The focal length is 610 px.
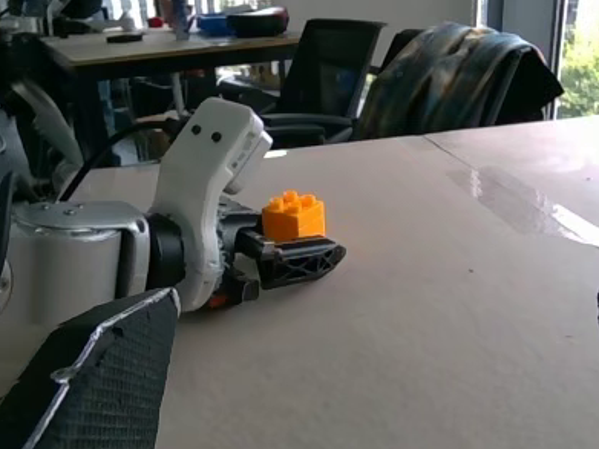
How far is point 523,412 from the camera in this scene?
272 mm

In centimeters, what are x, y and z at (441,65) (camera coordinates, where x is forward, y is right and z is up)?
(106.0, 25.0, 27.9)

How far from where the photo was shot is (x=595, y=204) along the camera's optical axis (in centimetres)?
50.3

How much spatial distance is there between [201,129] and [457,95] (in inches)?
29.37

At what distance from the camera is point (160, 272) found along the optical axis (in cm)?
32.8

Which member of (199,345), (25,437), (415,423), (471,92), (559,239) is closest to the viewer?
(25,437)

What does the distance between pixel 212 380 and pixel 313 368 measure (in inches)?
2.04

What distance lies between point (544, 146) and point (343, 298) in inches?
16.16

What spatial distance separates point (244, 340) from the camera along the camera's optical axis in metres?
0.341

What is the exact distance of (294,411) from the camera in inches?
11.31

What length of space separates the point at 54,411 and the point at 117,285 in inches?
10.06

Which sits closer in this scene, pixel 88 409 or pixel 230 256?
pixel 88 409

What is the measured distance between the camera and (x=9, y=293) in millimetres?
286

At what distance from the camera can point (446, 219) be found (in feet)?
1.615

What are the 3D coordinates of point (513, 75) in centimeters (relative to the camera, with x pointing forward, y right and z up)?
(96.3, 34.5, 23.9)

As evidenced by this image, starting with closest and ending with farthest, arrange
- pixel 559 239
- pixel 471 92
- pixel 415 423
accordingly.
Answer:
pixel 415 423
pixel 559 239
pixel 471 92

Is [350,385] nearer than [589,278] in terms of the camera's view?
Yes

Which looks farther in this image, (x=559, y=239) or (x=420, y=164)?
(x=420, y=164)

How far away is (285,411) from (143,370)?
212 millimetres

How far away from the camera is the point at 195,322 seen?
36.1 centimetres

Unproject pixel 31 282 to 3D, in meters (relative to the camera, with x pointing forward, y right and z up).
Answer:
(0.284, -0.122, -0.027)

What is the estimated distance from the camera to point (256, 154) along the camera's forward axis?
0.358m

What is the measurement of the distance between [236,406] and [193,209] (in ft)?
0.352
